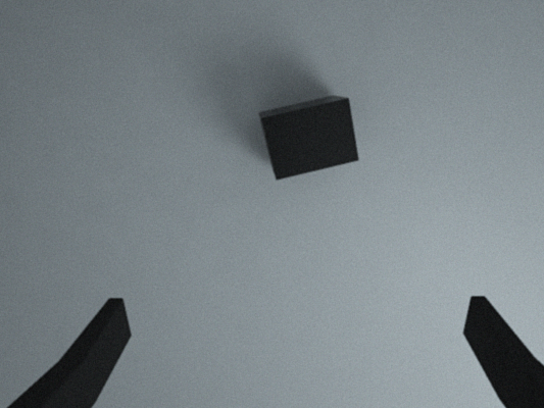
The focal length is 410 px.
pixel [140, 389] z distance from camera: 16 inches
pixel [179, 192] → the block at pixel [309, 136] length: 5 inches
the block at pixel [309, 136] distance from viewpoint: 12 inches
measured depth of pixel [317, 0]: 13 inches
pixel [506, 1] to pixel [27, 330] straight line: 20 inches
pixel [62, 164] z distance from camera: 14 inches
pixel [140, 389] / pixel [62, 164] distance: 9 inches
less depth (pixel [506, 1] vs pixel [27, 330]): pixel [506, 1]
